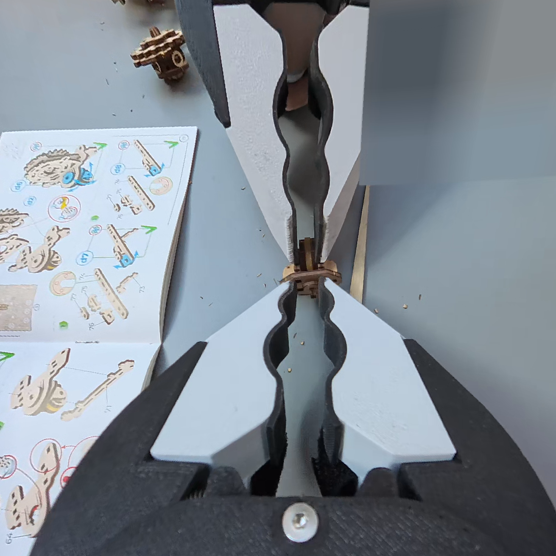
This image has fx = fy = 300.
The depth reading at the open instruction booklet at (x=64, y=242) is 20 centimeters.
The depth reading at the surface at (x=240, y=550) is 4 centimeters.
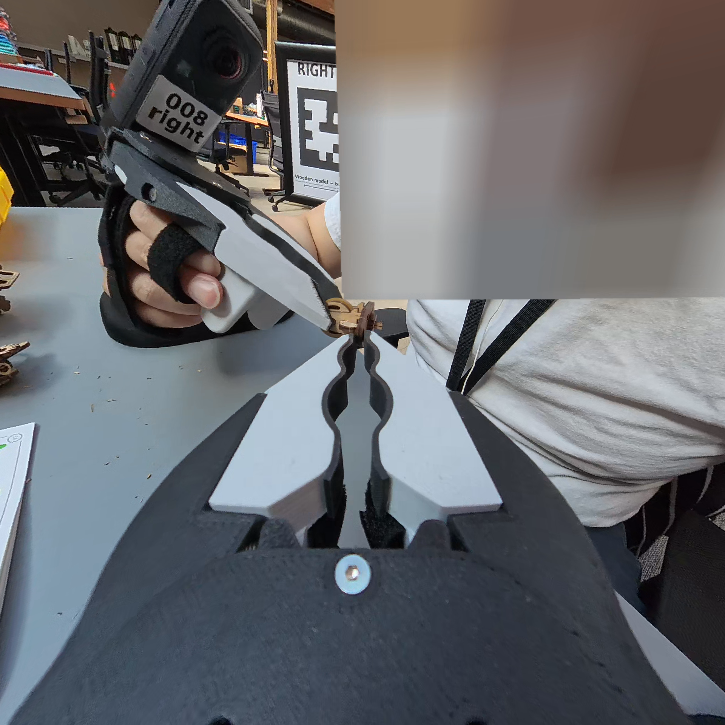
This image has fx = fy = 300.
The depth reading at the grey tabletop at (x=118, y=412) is 22 centimeters.
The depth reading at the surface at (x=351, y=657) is 4 centimeters.
